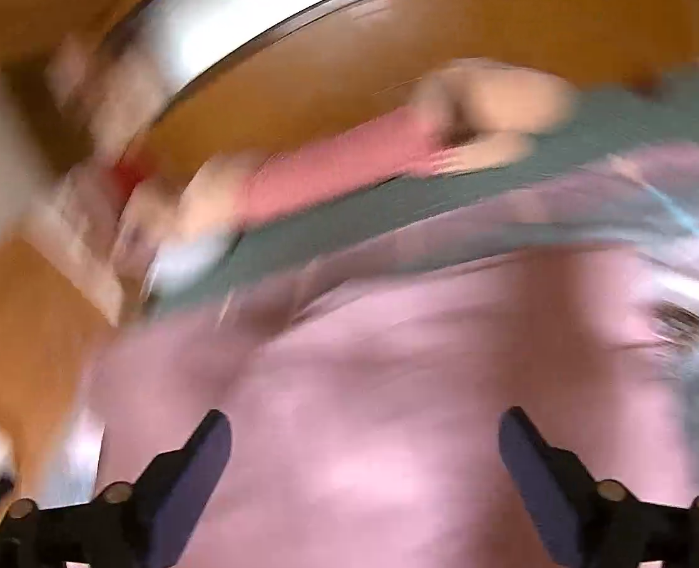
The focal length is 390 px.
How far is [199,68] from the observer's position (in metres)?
1.23

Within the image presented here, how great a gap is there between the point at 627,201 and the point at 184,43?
4.906 feet

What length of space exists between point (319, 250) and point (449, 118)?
0.43 m

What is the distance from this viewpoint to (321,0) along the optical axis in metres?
1.05

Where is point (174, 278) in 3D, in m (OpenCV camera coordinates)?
(-0.548, -0.025, 1.116)

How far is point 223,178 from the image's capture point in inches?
42.90

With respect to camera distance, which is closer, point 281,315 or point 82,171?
point 281,315

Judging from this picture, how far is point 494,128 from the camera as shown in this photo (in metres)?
0.79

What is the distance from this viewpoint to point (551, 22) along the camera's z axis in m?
0.89

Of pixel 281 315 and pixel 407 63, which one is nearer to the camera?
pixel 281 315

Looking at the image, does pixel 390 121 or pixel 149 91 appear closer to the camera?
pixel 390 121

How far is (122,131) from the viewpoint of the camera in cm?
127.7

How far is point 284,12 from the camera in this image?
1.09m

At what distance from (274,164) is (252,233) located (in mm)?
216

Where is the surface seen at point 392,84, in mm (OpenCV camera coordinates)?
(132, -656, 1135)

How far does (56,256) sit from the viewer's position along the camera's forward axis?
848 millimetres

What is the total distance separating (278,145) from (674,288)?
1293mm
